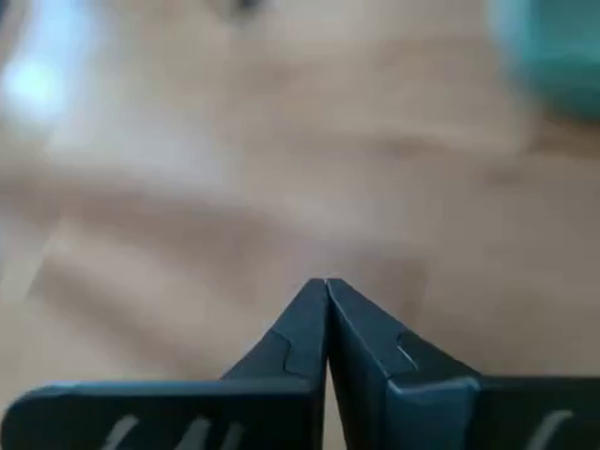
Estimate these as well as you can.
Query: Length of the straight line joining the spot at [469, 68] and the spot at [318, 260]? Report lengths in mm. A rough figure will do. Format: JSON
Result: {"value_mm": 93}
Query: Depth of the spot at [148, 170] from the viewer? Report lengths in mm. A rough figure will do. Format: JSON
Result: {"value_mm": 226}
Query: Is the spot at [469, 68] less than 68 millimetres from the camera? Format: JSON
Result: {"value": false}
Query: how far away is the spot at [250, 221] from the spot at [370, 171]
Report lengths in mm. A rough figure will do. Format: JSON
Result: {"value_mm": 58}
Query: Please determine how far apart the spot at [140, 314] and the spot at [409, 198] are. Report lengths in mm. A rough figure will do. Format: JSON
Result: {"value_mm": 142}
